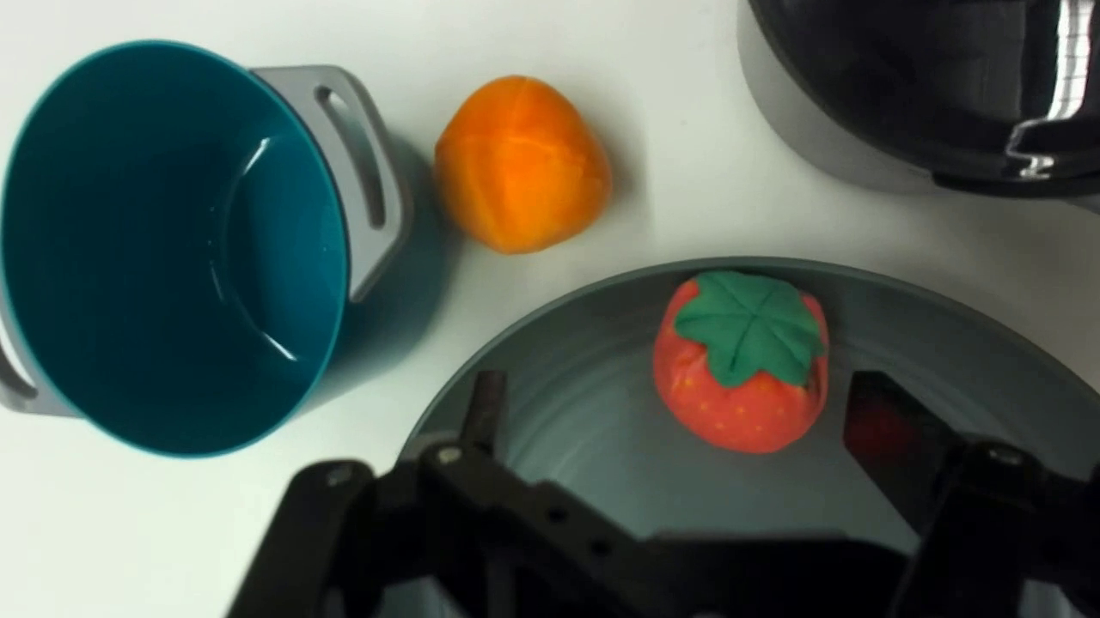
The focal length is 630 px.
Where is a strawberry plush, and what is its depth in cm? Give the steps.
Pixel: (742, 337)
Endpoints: (655, 347), (827, 376)
Apparent size = √((827 − 655)² + (376 − 347)²) = 174 px
True size ≈ 4.6 cm
Distance from the camera = focal length × true size / apparent size = 630 × 4.6 / 174 = 16.7 cm
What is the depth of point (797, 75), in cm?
12.3
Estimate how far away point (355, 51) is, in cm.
23.8
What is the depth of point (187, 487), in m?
0.284
